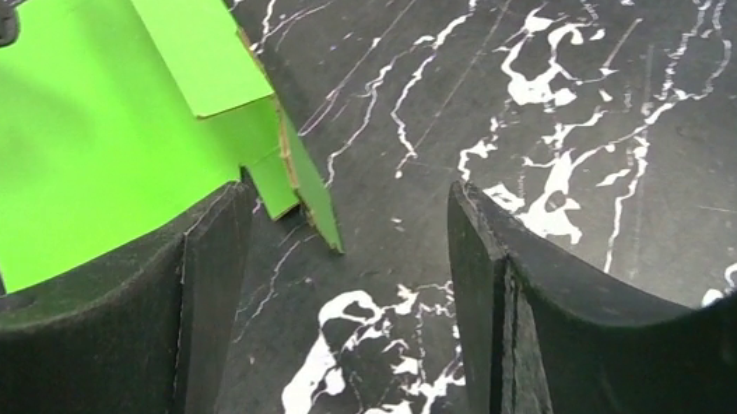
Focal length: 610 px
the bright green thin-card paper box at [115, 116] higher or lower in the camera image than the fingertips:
Higher.
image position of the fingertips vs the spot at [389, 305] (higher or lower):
Higher.
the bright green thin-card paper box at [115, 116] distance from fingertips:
0.154 meters.
